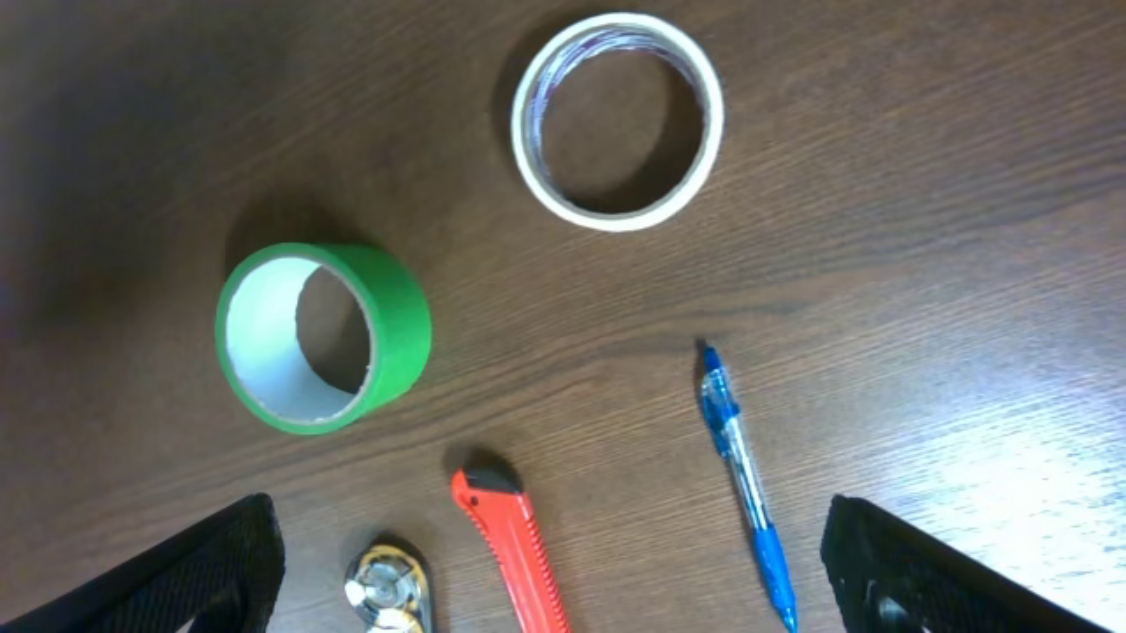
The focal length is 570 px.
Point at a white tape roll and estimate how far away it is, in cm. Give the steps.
Position in the image: (616, 32)
Edges: (514, 100), (719, 141)
Apparent size = sqrt((719 - 514)^2 + (141 - 100)^2) = 209 px
Real size ≈ 9.0 cm
Depth = focal length * real size / apparent size = 570 * 9.0 / 209 = 24.5 cm
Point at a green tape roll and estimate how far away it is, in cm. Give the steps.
Position in the image: (284, 392)
Edges: (217, 338), (430, 338)
Apparent size = 430 - 217 = 213 px
Real size ≈ 9.9 cm
Depth = focal length * real size / apparent size = 570 * 9.9 / 213 = 26.5 cm
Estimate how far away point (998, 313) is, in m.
0.24
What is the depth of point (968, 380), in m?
0.25
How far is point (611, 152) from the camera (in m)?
0.27
